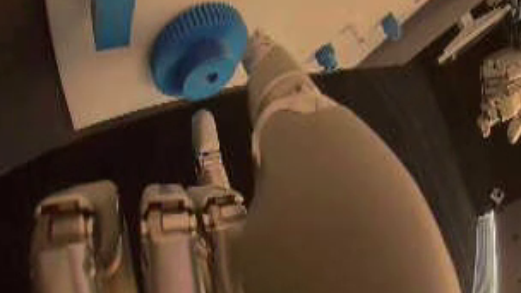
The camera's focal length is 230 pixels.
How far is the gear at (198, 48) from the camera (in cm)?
11.4
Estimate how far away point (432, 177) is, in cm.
138.0
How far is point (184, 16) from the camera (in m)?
0.100
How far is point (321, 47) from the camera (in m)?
0.231
